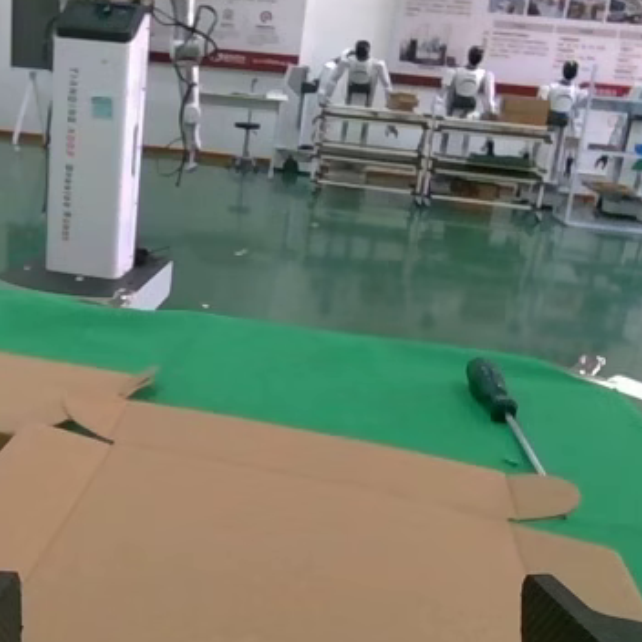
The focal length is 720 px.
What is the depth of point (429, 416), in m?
0.621
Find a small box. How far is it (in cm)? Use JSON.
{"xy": [518, 108], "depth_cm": 591.1}
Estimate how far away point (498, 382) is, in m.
0.648
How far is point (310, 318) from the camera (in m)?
3.306
